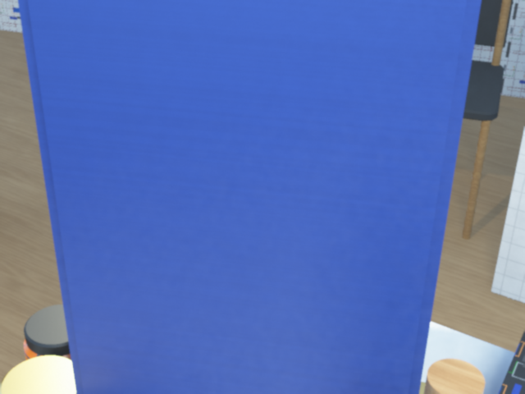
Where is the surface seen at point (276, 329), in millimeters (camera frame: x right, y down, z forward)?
(10, 95, 579)

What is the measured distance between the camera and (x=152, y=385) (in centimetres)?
63.1

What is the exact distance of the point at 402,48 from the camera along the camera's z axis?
0.456 m

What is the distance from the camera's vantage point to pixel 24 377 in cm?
68.9

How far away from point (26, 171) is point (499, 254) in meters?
1.710

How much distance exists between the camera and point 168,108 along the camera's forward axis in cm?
50.2

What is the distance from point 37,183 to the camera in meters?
2.931

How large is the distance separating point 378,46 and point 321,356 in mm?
238

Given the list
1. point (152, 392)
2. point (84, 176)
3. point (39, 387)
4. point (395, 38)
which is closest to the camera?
point (395, 38)

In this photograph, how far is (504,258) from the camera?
234.9 centimetres

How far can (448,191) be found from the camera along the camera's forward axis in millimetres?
501

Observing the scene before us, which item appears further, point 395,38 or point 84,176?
point 84,176

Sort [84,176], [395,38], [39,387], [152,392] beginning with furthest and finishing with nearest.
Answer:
[39,387], [152,392], [84,176], [395,38]

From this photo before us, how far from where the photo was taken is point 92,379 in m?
0.639

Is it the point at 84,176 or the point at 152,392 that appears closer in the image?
the point at 84,176

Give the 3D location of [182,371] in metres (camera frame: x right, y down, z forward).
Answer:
(-0.061, 0.133, 0.617)

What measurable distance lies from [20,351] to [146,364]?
1.684 metres

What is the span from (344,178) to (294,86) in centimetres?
6.8

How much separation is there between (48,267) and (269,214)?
209.4cm

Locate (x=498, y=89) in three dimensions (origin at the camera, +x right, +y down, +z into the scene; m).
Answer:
(0.747, -0.341, 2.567)

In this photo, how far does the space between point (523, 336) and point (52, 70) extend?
50.5cm

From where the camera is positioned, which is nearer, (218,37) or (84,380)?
(218,37)

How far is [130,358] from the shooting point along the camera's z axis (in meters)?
0.620
